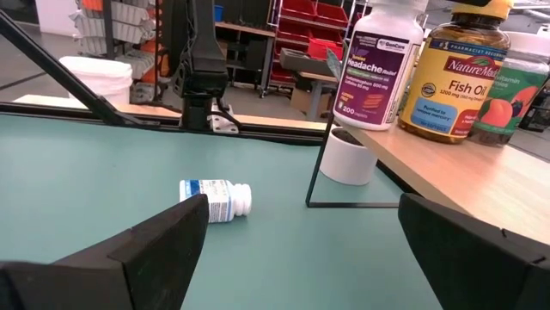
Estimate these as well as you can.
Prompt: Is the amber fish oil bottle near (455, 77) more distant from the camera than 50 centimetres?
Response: no

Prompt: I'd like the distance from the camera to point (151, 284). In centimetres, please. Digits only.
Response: 6.8

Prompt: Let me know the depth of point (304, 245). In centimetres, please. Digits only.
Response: 32.6

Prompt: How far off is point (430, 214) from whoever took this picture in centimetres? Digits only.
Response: 8.6

